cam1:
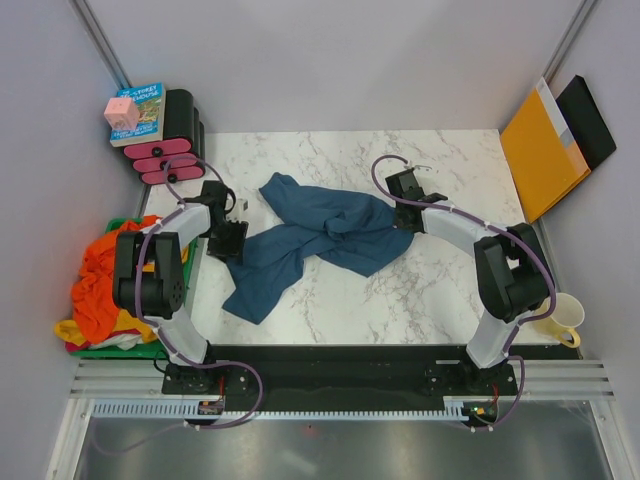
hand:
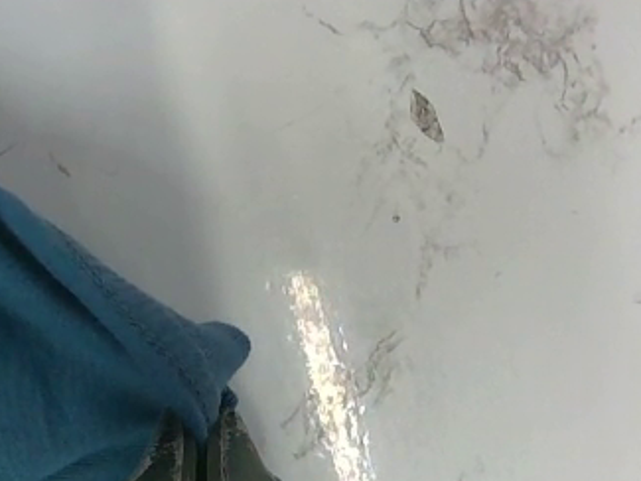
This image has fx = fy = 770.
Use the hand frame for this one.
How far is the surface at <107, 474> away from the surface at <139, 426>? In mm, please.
Straight line: 14 mm.
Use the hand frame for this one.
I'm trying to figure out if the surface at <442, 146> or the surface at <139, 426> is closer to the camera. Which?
Pretty sure it's the surface at <139, 426>.
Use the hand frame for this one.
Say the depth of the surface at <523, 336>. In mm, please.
Approximately 202 mm.
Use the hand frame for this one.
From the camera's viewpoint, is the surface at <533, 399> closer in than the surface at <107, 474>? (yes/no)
No
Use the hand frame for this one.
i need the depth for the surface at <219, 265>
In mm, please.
About 188 mm from the camera.
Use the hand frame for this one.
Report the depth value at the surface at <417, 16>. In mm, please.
Somewhere near 192 mm.
